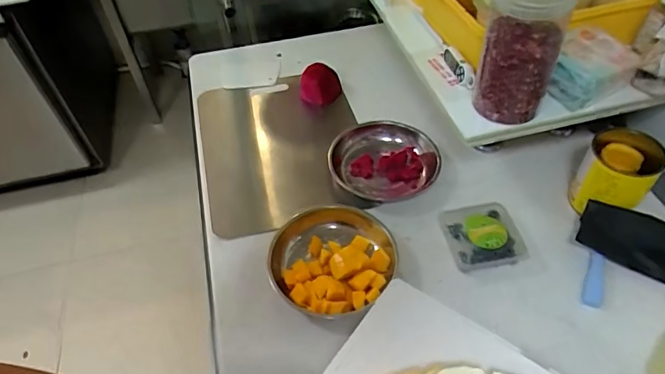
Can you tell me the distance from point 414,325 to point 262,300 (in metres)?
0.29

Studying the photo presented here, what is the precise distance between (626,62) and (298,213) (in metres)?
0.53

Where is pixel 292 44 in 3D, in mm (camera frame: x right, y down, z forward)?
(-93, -327, 1096)

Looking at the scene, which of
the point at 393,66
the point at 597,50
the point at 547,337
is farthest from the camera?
the point at 393,66

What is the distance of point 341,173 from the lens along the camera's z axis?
32.45 inches

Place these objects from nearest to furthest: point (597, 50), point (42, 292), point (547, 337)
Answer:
point (547, 337) → point (597, 50) → point (42, 292)

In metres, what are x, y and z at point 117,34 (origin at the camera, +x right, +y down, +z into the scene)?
(-0.958, -0.679, 2.120)

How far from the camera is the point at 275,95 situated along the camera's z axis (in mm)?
1031

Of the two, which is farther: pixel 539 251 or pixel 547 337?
pixel 539 251

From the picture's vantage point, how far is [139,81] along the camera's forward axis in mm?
2451

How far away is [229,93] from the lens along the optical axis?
102.4cm

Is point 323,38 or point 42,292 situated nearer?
point 323,38

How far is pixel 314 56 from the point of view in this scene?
42.67 inches

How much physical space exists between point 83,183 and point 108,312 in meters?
0.66

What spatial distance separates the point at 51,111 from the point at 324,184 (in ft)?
4.32

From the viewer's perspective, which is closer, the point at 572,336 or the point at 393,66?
the point at 572,336

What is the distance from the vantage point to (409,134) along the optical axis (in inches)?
34.28

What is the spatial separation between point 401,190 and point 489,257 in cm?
19.4

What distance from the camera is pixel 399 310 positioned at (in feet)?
1.66

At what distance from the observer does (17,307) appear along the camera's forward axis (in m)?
1.69

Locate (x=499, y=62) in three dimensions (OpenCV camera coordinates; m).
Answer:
(0.216, -0.161, 0.614)

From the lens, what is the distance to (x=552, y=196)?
79.3 cm

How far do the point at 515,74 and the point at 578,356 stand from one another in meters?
0.37
